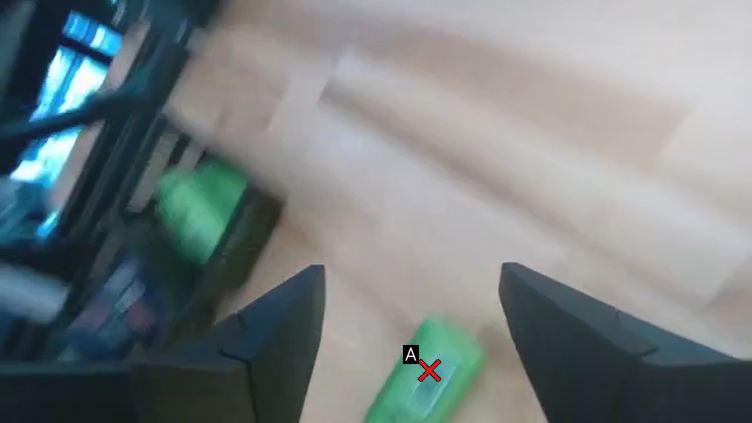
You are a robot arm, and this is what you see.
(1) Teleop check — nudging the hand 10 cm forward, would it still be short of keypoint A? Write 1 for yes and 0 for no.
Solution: 0
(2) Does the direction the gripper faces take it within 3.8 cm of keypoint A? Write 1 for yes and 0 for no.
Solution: 0
